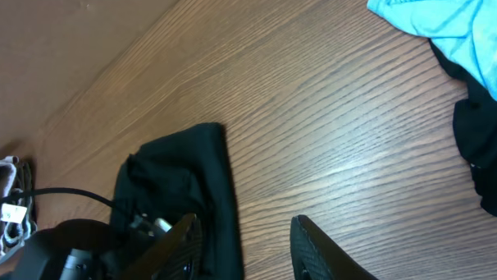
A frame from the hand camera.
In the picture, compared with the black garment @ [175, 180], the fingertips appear lower.
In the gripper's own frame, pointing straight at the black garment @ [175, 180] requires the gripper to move down.
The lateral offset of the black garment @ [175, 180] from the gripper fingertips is 11.1 cm left.
